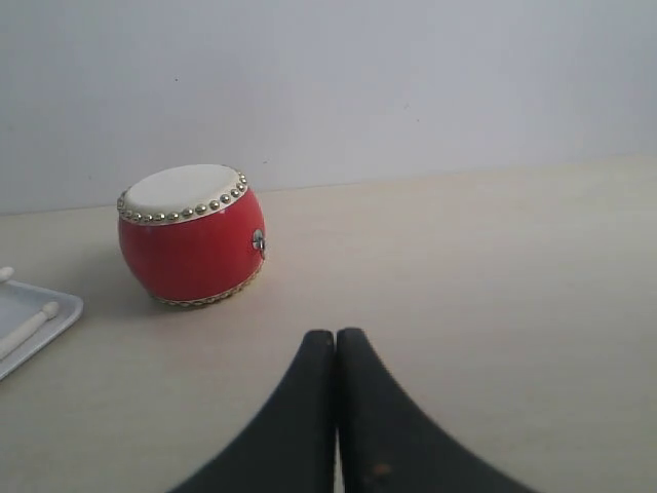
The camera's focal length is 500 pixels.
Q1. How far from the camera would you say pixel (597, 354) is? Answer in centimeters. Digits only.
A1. 38.4

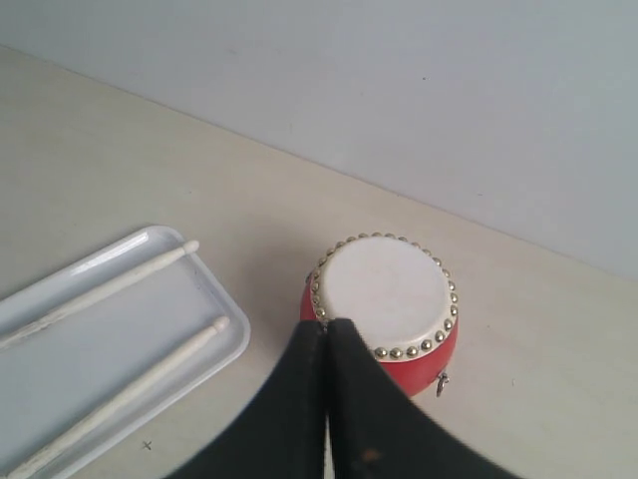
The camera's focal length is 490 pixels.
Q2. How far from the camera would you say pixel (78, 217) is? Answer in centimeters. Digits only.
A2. 59.2

